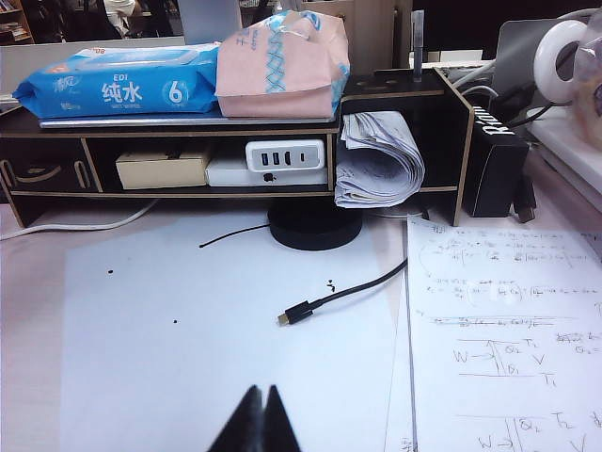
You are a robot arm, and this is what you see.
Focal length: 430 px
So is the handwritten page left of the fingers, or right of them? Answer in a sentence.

Compared with the jaws, the handwritten page is off to the right.

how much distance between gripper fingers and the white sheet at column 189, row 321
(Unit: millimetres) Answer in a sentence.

The gap between the jaw tips and the white sheet is about 258 mm.

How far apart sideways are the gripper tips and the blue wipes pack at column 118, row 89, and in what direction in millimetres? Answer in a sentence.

Compared with the fingertips, the blue wipes pack at column 118, row 89 sits off to the side by 176 mm left.

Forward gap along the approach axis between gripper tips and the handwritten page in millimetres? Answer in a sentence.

Projected onto the approach axis, the distance from the fingertips to the handwritten page comes to 174 mm.

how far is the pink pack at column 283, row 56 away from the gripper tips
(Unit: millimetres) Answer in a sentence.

Right now, the pink pack at column 283, row 56 is 345 mm from the gripper tips.

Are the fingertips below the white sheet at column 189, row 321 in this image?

Yes.

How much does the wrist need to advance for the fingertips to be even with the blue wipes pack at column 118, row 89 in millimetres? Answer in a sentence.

Only counting the approach direction, the blue wipes pack at column 118, row 89 is forward of the fingertip plane by 346 mm.

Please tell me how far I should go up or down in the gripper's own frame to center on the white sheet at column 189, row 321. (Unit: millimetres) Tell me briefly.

You'd move 160 mm down.

